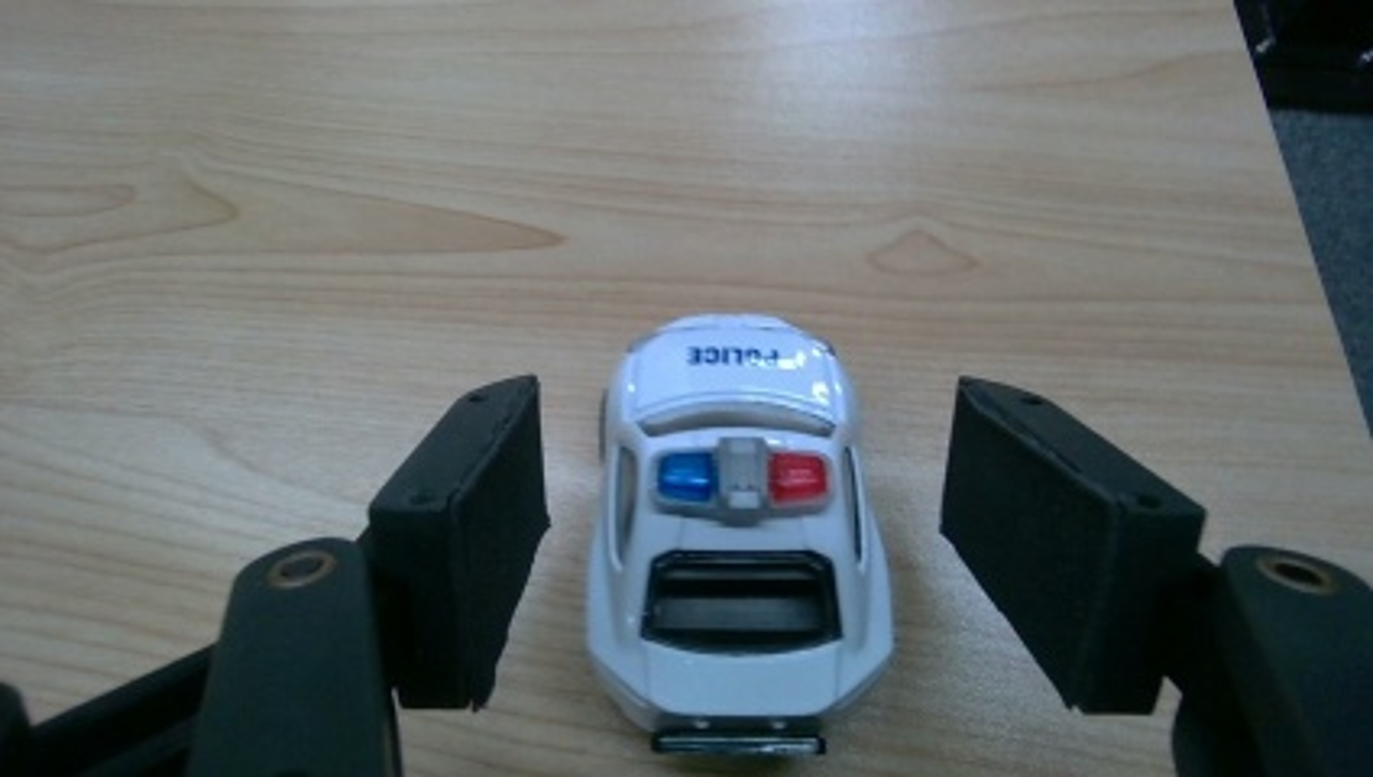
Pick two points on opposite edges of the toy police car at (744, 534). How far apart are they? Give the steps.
Actual size: about 3.7 cm
Endpoints: (597, 534), (875, 534)
Size in the image = 875 - 597 = 278 px
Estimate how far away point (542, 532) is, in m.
0.120
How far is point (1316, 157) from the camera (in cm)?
96.8
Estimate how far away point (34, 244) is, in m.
0.150
